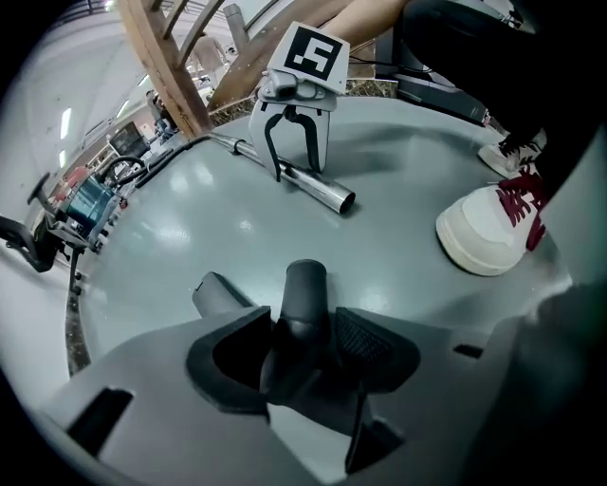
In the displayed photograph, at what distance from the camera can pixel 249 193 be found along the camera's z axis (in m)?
0.250

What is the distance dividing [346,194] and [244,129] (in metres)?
0.637

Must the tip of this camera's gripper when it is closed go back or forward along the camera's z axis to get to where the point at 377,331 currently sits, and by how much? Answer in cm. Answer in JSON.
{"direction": "back", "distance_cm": 5.5}

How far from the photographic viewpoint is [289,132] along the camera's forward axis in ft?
1.230

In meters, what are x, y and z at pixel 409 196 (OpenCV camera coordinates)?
(0.162, -0.066, 0.186)

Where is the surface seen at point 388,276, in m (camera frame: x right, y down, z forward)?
(0.091, 0.040, 0.139)

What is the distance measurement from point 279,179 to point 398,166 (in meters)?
0.222

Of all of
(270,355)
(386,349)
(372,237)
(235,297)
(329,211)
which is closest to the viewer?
(386,349)

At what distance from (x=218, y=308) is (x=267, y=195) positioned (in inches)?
7.37

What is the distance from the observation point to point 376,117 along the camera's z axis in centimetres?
36.9

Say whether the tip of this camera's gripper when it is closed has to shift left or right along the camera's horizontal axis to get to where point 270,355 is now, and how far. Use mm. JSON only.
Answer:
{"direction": "left", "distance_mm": 31}

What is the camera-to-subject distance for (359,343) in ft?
0.211

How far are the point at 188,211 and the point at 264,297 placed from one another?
28.2 cm

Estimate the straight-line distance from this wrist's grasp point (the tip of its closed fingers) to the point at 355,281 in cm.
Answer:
5.8

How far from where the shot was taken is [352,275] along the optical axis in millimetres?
147

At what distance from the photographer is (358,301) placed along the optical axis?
0.133 metres

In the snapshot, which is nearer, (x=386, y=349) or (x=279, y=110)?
(x=386, y=349)

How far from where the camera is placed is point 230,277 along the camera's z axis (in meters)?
0.171

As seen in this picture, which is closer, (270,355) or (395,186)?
(270,355)

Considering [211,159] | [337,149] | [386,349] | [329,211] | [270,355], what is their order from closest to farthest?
[386,349], [270,355], [329,211], [337,149], [211,159]

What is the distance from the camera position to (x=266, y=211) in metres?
0.218

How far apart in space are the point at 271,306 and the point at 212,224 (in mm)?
181

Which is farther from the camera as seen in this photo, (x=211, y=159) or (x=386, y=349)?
(x=211, y=159)

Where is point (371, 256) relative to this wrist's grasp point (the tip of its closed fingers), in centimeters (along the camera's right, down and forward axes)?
(6.9, -3.4, 4.4)

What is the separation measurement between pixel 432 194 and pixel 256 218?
0.942 ft

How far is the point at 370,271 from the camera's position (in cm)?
14.6

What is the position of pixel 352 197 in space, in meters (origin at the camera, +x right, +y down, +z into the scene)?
(0.066, -0.057, 0.186)
